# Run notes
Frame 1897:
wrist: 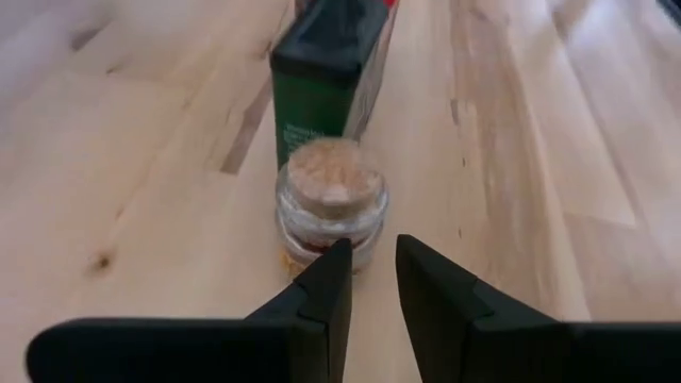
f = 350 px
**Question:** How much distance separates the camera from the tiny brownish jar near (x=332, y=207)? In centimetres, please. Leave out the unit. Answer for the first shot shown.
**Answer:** 10.9

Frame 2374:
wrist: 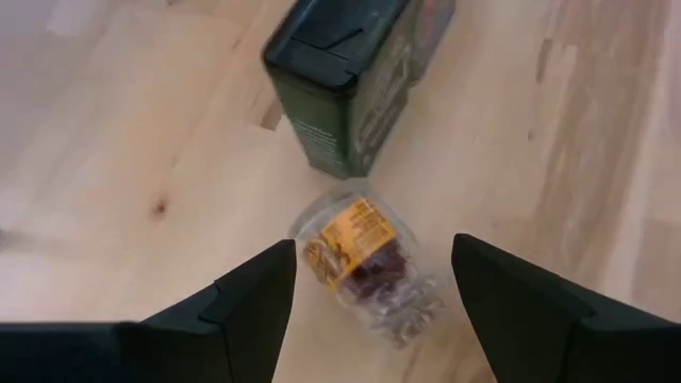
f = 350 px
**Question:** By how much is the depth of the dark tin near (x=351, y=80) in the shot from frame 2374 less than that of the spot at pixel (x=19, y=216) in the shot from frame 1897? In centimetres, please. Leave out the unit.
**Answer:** 5.8

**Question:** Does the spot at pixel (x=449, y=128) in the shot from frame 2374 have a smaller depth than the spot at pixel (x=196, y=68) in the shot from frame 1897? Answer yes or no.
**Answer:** Yes.

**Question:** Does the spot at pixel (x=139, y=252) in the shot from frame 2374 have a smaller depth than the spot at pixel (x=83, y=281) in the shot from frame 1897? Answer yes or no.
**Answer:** No.

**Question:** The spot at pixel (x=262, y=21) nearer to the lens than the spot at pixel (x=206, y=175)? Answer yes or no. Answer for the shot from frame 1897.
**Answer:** No.

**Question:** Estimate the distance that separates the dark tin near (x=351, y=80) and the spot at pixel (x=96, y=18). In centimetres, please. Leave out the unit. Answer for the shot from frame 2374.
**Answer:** 21.3

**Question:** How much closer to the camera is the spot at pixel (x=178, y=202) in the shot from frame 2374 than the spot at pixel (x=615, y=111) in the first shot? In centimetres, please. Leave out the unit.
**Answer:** 9.9

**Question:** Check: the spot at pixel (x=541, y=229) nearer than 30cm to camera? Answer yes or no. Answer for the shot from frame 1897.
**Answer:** Yes.

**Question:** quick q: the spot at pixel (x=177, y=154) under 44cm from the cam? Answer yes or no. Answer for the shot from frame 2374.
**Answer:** Yes.

